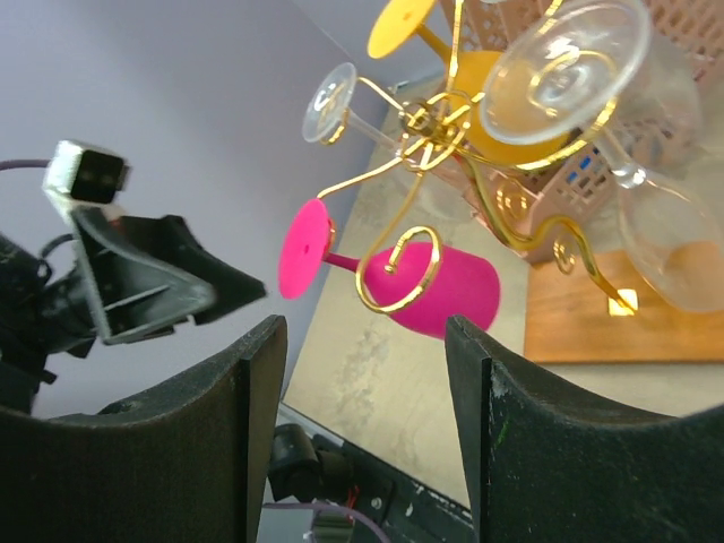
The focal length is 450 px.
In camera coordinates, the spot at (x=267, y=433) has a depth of 121 millimeters.
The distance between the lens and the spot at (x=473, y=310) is 377 millimeters.
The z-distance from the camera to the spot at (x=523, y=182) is 561 millimeters.
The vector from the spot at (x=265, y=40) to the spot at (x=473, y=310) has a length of 737 millimeters.
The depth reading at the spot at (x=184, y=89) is 769 millimeters.
